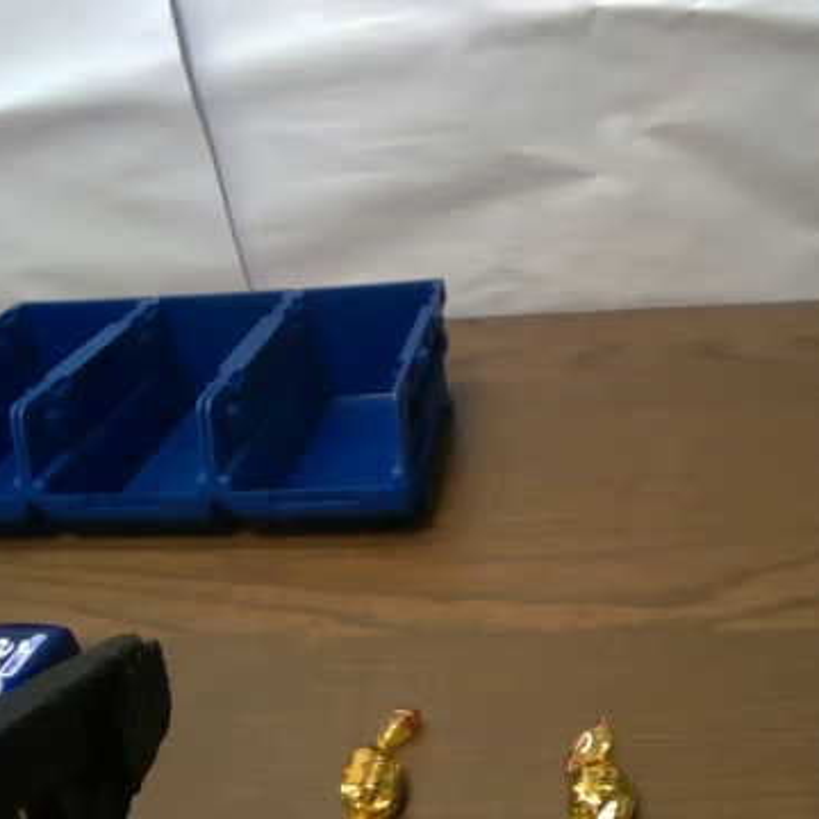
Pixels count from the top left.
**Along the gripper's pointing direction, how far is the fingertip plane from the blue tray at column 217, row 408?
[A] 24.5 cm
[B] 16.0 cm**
A

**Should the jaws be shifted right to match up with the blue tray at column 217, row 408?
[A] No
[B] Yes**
A

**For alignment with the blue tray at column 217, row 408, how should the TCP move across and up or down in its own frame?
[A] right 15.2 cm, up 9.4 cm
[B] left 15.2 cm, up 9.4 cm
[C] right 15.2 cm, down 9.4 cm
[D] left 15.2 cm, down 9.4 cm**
D

